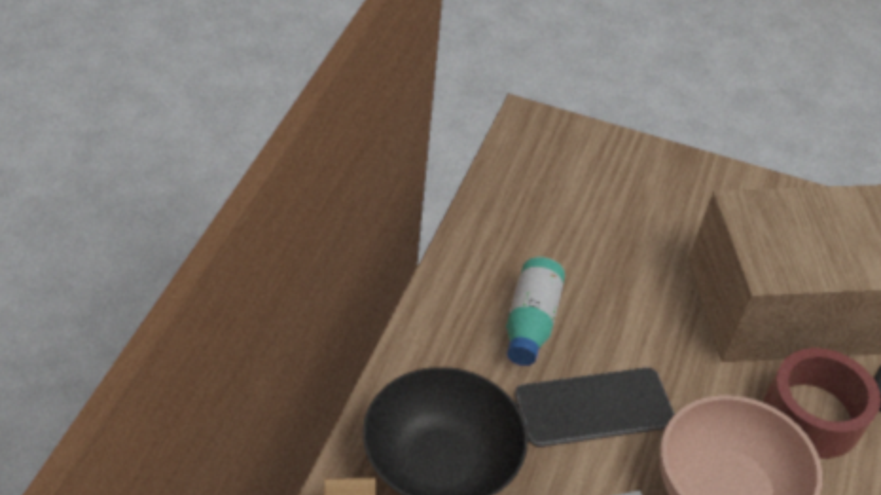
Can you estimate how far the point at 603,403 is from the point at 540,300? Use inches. 4.7 inches.
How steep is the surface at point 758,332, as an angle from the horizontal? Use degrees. 90 deg.
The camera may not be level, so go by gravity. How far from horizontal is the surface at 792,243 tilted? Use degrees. 0 deg.
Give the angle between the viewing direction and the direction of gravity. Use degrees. 42 deg.
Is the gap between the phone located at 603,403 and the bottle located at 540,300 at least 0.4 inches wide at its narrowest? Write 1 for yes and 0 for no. 1
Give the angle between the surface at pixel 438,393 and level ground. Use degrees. 52 deg.
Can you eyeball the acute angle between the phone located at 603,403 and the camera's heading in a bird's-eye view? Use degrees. 72 deg.
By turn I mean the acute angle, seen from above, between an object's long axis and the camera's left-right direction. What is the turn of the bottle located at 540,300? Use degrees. 76 deg.
